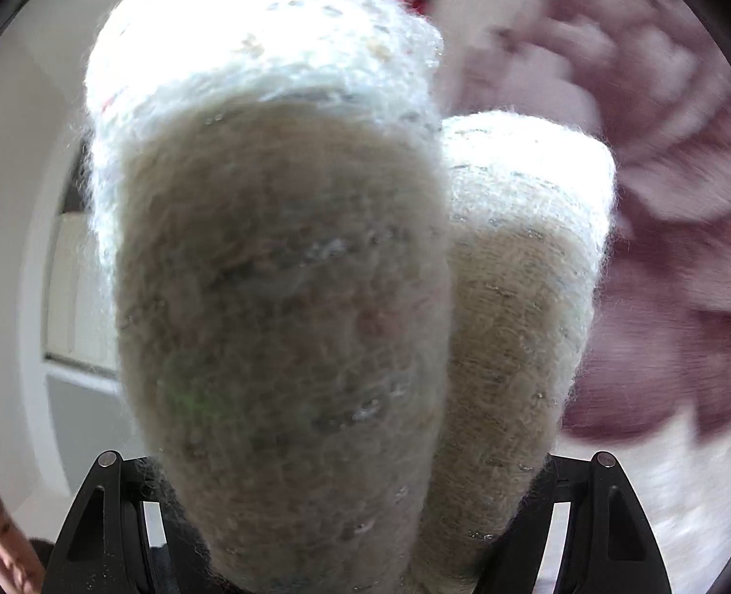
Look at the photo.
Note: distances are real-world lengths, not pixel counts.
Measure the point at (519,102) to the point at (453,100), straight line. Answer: About 17.2 cm.
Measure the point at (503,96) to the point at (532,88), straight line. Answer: About 5.6 cm.
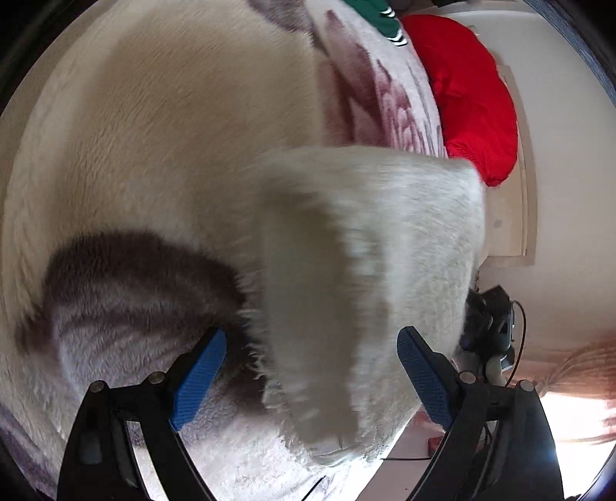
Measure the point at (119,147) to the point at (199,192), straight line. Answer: About 4.9 cm.
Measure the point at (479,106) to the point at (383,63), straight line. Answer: About 66.7 cm.
